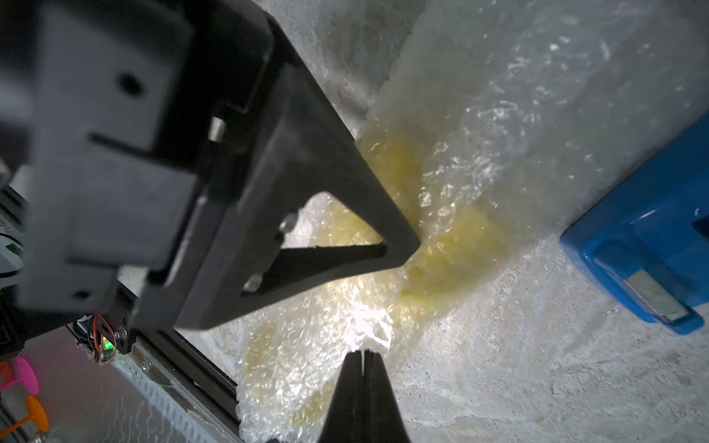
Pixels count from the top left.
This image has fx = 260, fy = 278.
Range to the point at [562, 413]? Roughly 17.3 cm
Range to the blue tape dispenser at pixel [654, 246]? Roughly 11.3 cm
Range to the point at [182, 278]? Roughly 6.3 cm
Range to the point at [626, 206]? Roughly 12.2 cm
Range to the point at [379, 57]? Roughly 17.5 cm
